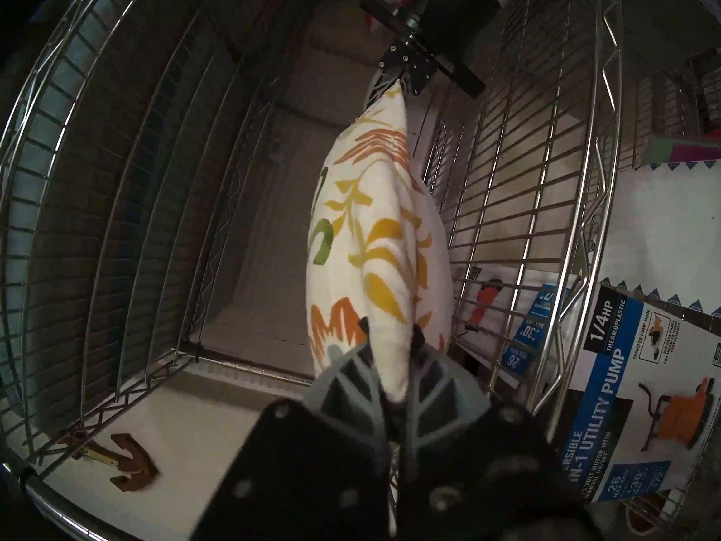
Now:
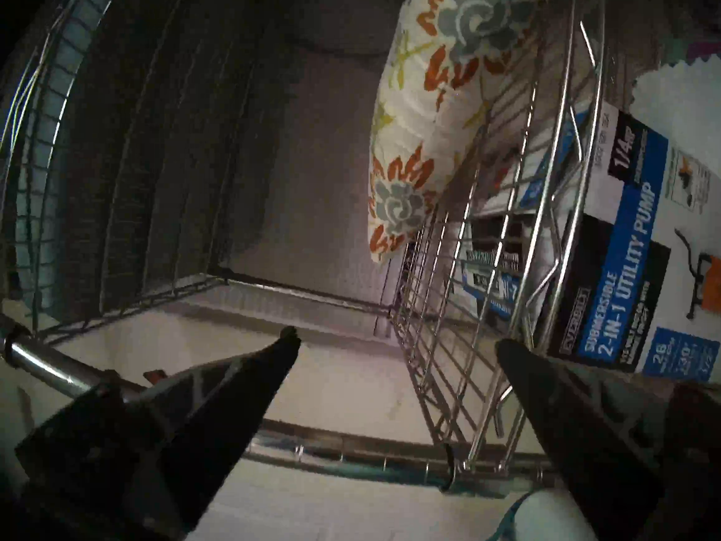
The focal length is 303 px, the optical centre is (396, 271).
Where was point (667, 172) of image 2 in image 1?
[638, 335]
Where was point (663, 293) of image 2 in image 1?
[621, 438]
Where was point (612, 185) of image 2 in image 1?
[586, 357]
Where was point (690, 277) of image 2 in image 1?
[648, 418]
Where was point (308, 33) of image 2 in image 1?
[294, 99]
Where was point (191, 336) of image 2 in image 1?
[158, 404]
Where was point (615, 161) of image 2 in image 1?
[591, 336]
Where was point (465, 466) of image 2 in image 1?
out of view
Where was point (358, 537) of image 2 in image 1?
out of view
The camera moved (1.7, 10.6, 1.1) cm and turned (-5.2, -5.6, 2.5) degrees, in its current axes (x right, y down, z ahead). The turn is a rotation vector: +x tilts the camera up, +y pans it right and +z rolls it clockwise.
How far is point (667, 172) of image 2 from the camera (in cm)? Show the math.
In image 1: (638, 335)
Lens distortion: too large to triangulate
Estimated depth: about 21.2 cm
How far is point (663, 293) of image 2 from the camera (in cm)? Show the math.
In image 1: (621, 438)
Lens distortion: too large to triangulate
Estimated depth: about 22.5 cm
